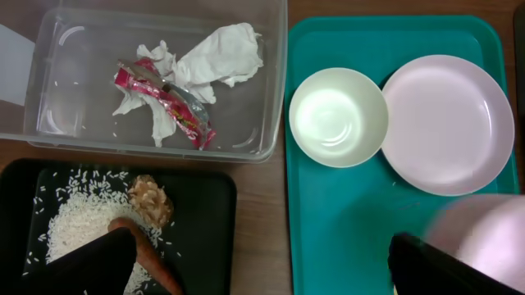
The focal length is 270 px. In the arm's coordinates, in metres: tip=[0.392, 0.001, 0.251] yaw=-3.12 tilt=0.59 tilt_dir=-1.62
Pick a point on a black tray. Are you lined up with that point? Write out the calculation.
Black tray: at (201, 192)
Going straight down, the gripper lands at: (252, 198)
Gap right in the picture ≈ -0.067 m
Gap up in the picture ≈ 0.007 m
Picture right, in the arm's axes = (cos(yaw), sin(yaw)) = (cos(-3.12), sin(-3.12)) = (-1.000, -0.022)
Picture up, in the arm's axes = (-sin(yaw), cos(yaw)) = (0.022, -1.000)
Move = gap right × picture right + gap up × picture up = -0.067 × (-1.000, -0.022) + 0.007 × (0.022, -1.000) = (0.067, -0.006) m
Goal = tip + move = (0.392, 0.001) + (0.067, -0.006) = (0.459, -0.005) m
Length of the move = √(0.067² + (-0.006)²) = 0.067 m
Lined up (within 0.02 m)? 0.067 ≥ 0.02, so no
